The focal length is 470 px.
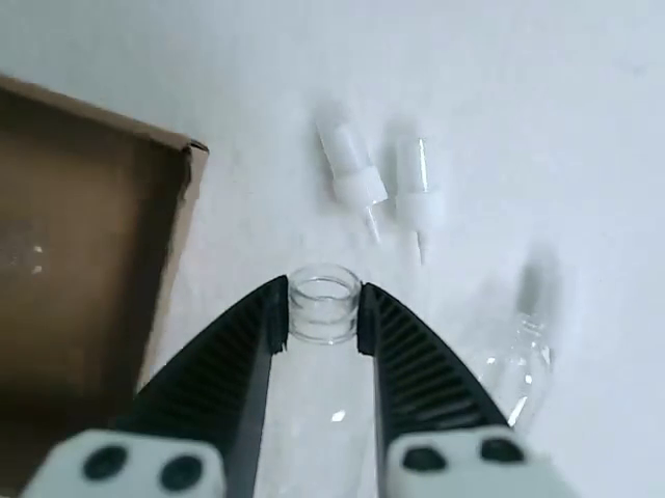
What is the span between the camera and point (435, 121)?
0.24 metres

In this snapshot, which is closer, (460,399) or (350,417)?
(460,399)

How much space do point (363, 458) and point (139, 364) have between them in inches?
4.93

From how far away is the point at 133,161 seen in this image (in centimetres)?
22.4

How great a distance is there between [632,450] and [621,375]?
4.7 centimetres

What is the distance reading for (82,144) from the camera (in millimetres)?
220

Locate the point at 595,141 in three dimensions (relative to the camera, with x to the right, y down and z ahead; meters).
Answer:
(0.144, -0.054, 0.253)

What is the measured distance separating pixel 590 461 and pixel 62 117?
0.33 meters

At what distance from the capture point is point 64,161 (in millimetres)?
221

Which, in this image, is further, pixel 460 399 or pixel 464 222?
pixel 464 222

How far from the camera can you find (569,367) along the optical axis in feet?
0.86

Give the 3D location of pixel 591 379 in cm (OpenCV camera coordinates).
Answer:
(14.8, 7.6, 26.4)

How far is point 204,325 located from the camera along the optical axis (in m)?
0.23

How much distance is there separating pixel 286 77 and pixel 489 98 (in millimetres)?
105

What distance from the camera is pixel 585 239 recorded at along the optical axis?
257 mm

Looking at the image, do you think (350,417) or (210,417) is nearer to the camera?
(210,417)

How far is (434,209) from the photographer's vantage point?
240mm
